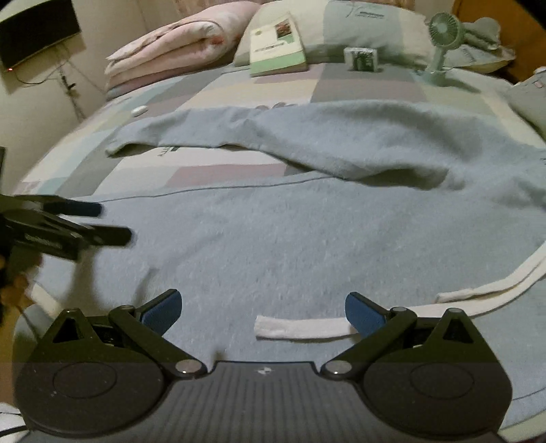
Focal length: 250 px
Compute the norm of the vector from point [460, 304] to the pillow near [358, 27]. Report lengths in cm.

I get 76.6cm.

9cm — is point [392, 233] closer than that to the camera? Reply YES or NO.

NO

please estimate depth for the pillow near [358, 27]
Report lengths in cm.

It's 51.8cm away.

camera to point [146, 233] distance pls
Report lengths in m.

Estimated at 0.280m.

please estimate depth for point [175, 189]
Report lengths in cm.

It's roughly 32.3cm from the lens.

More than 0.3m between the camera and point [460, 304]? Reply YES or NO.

NO

